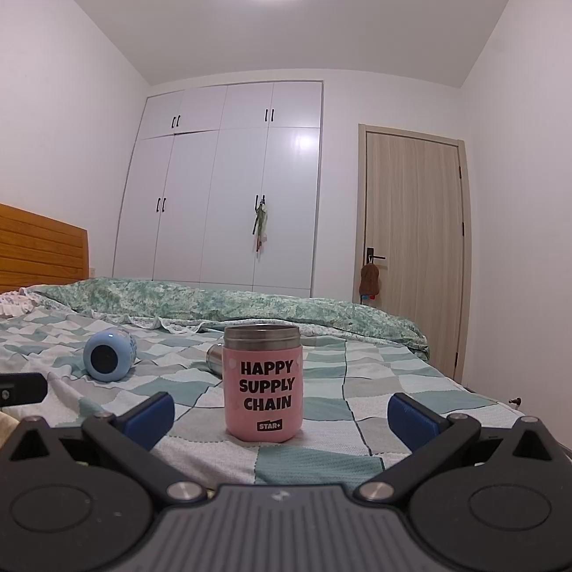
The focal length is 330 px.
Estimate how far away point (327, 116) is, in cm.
231.3
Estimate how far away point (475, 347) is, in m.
2.120
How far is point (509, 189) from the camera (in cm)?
163.2
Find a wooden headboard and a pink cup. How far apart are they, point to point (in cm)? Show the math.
Wooden headboard: pixel (35, 247), depth ≈ 154.8 cm
Pink cup: pixel (262, 356), depth ≈ 29.3 cm
Difference across the image ≈ 157.8 cm
Depth difference = 154.8 - 29.3 = 125.5 cm
Straight-line distance = √(difference across the image² + depth difference²) = √(157.8² + 125.5²) = 201.6 cm
